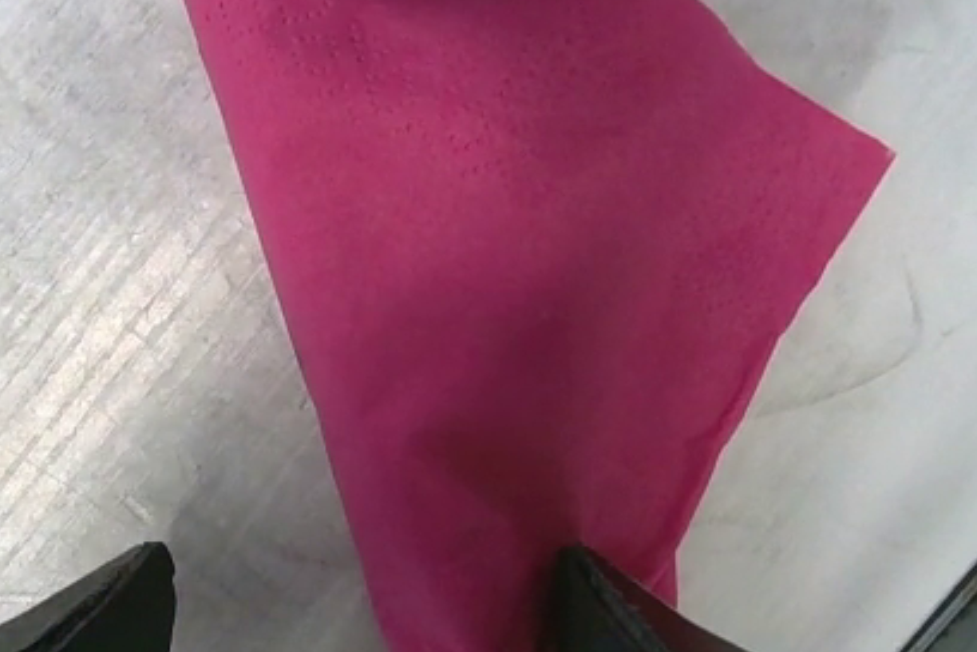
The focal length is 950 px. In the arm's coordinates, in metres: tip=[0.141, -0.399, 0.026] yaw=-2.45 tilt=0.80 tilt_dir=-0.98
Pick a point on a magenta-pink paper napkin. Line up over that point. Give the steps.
Magenta-pink paper napkin: pixel (549, 216)
Where the gripper would land: (365, 565)
Error right in the picture ≈ 0.026 m
Error up in the picture ≈ 0.053 m
Picture right, in the arm's axes = (cos(yaw), sin(yaw)) = (cos(-2.45), sin(-2.45)) = (-0.770, -0.638)
Picture up, in the arm's axes = (-sin(yaw), cos(yaw)) = (0.638, -0.770)
Move = error right × picture right + error up × picture up = 0.026 × (-0.770, -0.638) + 0.053 × (0.638, -0.770) = (0.014, -0.057) m
Goal = tip + move = (0.141, -0.399) + (0.014, -0.057) = (0.155, -0.456) m
Distance to move = √(0.014² + (-0.057)²) = 0.059 m
Already lined up (within 0.02 m)? 0.059 ≥ 0.02, so no
